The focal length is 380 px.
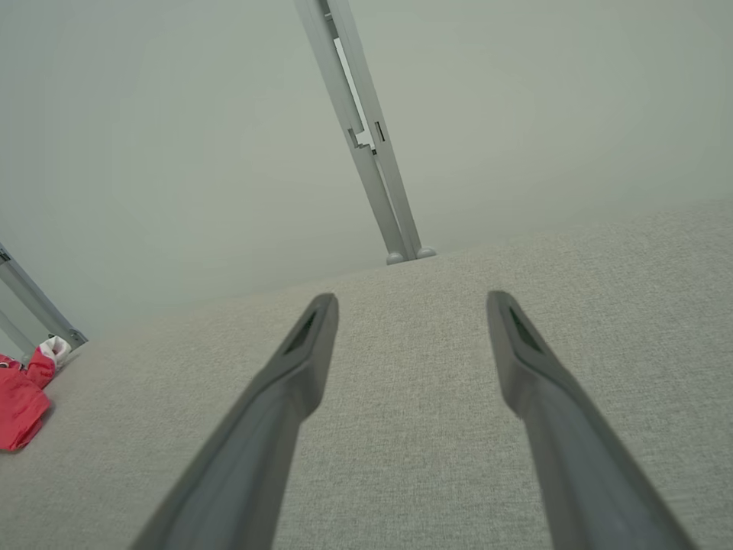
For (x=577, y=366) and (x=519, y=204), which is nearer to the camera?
(x=577, y=366)

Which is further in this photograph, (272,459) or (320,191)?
(320,191)

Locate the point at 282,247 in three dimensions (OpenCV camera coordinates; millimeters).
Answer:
(-183, -60, 852)

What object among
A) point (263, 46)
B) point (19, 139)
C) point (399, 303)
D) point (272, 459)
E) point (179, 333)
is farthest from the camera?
point (19, 139)

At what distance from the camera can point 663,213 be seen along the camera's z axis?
0.382 metres

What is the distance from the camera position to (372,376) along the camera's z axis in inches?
12.16

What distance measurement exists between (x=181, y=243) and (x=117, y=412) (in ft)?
1.863

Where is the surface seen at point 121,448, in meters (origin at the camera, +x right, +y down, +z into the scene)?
(-0.218, 0.155, 0.349)

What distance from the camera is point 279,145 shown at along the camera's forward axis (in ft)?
2.404

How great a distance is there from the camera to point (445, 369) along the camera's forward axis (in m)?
0.288

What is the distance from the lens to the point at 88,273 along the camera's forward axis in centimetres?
100.9

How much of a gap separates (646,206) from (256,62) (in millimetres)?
738

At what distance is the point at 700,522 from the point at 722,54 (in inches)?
26.53

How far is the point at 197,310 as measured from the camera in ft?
1.895

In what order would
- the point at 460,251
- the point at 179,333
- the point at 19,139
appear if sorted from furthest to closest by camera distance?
the point at 19,139 → the point at 179,333 → the point at 460,251

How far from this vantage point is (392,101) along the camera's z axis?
641mm

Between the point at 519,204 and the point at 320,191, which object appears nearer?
the point at 519,204

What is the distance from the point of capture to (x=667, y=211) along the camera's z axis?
38.2cm

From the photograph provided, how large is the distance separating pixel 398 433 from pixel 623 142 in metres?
0.622

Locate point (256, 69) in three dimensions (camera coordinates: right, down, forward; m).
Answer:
(-0.191, -0.360, 0.671)

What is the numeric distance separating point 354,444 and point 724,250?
0.349m

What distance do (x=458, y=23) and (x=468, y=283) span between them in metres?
0.435

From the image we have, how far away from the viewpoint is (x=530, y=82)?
57.6 cm
